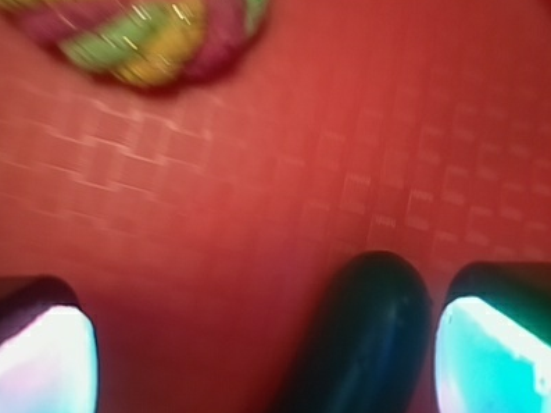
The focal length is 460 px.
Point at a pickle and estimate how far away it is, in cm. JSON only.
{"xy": [351, 367], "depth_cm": 8.6}
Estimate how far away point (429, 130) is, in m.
0.116
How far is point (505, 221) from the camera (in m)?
0.115
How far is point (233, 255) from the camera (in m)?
0.104
